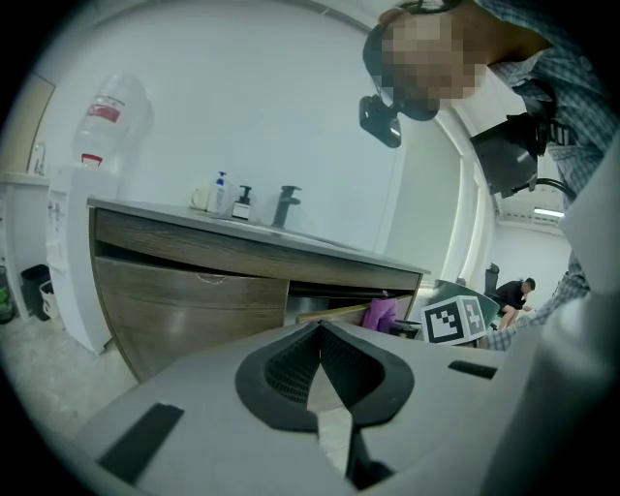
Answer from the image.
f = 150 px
(1) what depth is the point at (219,151) at
(Unit: cm) Don't use digits.
Solution: Fifty-two centimetres
(2) what depth is the point at (300,180) at
(Unit: cm) Don't use digits.
Solution: Sixty-seven centimetres
(3) what depth is the point at (193,268) at
(Unit: cm) Don't use digits.
Solution: Nineteen centimetres
(4) what depth is the point at (311,207) at
(Unit: cm) Don't use digits.
Solution: Seventy-two centimetres
(5) what depth is the faucet at (286,204) at
(Unit: cm) Don't use digits.
Solution: Fifty-nine centimetres
(6) what depth is the point at (236,297) at
(Unit: cm) Don't use digits.
Solution: Twenty-two centimetres
